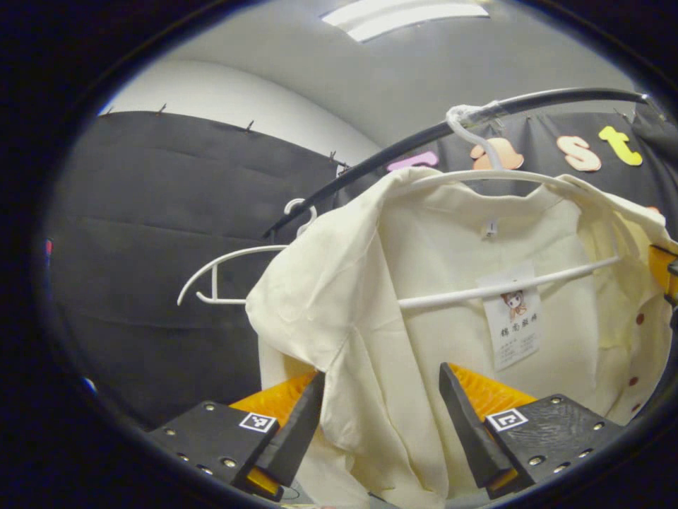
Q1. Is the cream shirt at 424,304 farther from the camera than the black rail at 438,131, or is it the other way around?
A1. The black rail

